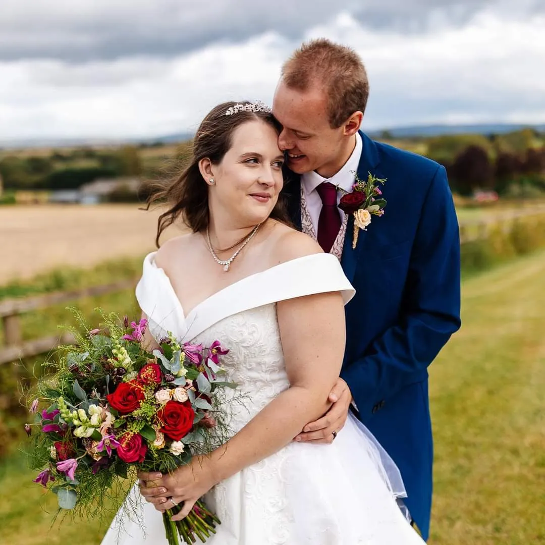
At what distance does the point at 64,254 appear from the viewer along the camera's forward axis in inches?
409

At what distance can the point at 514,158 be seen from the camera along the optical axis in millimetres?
16719

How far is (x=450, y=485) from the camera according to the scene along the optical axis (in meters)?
5.91

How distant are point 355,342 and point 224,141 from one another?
3.58ft

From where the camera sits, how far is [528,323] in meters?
11.8

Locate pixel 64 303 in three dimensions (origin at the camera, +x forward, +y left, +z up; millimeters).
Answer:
(7699, 2341, -344)

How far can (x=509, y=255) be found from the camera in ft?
53.5

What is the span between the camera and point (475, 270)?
51.0 ft

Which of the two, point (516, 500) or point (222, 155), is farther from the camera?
point (516, 500)

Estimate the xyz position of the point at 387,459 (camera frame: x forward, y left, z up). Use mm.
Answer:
(3057, -514, -839)

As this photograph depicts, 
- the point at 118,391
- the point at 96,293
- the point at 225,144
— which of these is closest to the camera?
the point at 118,391

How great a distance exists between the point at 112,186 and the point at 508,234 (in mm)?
9335

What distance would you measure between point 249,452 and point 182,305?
0.71 meters

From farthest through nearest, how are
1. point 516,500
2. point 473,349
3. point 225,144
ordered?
point 473,349 > point 516,500 > point 225,144

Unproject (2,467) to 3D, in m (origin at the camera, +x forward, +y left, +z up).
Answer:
(6.11, 2.41, -1.74)

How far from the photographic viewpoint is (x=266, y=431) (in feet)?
8.46

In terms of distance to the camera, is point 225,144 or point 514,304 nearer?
point 225,144

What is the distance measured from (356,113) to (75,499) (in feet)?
6.19

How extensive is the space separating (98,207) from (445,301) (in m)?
10.3

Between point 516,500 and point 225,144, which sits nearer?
point 225,144

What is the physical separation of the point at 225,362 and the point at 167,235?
9876 mm

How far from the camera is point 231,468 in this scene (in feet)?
8.45

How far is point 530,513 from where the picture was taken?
529 cm
